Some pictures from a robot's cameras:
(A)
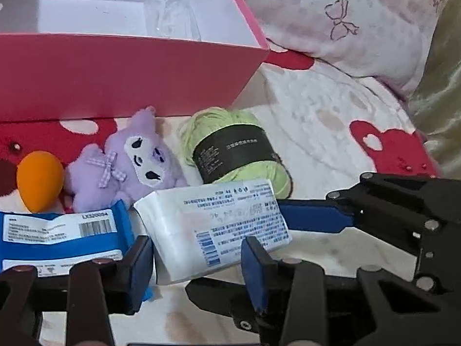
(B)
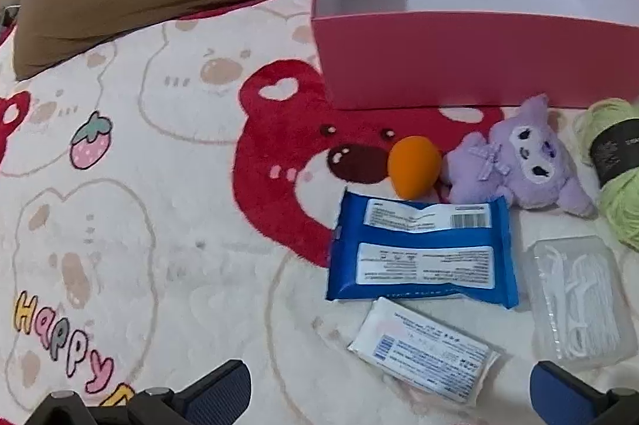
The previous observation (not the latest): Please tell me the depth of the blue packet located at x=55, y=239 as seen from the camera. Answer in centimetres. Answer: approx. 25.3 centimetres
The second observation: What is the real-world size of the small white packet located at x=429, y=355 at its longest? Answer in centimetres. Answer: approx. 8.5 centimetres
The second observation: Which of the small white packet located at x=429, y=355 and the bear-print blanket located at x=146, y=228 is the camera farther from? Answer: the bear-print blanket
